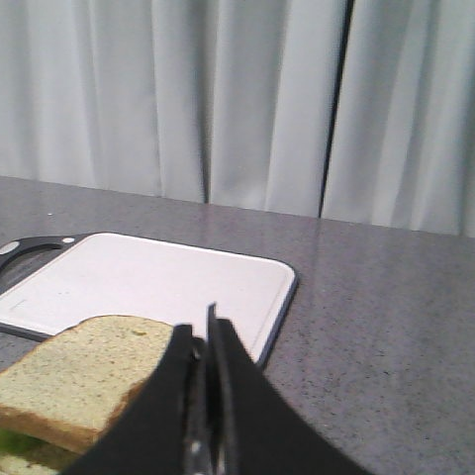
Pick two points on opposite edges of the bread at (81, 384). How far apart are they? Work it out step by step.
Actual span ≈ 14.0 cm
Opposite edges: (13, 431), (169, 325)
Apparent span = √((169 - 13)² + (431 - 325)²) = 189 px
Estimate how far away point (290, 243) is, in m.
0.694
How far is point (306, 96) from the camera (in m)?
0.716
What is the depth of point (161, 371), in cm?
8.9
